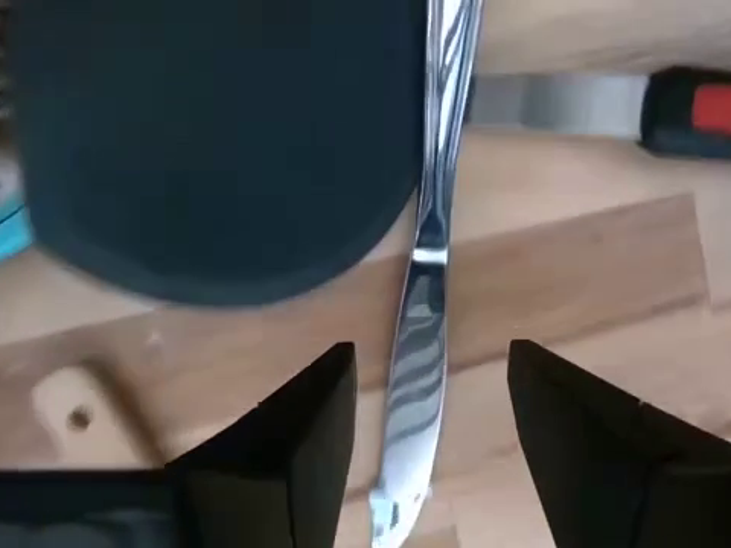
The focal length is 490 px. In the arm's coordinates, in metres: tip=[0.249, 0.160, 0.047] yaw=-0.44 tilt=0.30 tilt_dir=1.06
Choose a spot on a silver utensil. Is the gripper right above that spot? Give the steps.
Silver utensil: at (422, 289)
Going straight down, the gripper lands at: (421, 317)
Error right in the picture ~ 0.000 m
Error up in the picture ~ 0.009 m
Picture right, in the arm's axes = (cos(yaw), sin(yaw)) = (cos(-0.44), sin(-0.44)) = (0.905, -0.426)
Picture up, in the arm's axes = (-sin(yaw), cos(yaw)) = (0.426, 0.905)
Move = error right * picture right + error up * picture up = 0.000 * (0.905, -0.426) + 0.009 * (0.426, 0.905) = (0.004, 0.008) m
Target = tip + move = (0.249, 0.160) + (0.004, 0.008) = (0.253, 0.168) m
Distance to move = sqrt(0.004**2 + 0.008**2) = 0.009 m
Lined up (within 0.02 m)? 0.009 < 0.02, so yes
